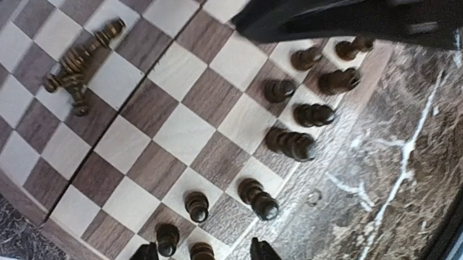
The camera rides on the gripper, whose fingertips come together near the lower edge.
### What is the distance that the fingertips are from the tiny dark brown chessman near x=338, y=82? Measure in cm.
13.2 centimeters

### how far to the small pawn near x=315, y=115 from the fingertips
Measure in cm.
10.5 centimeters

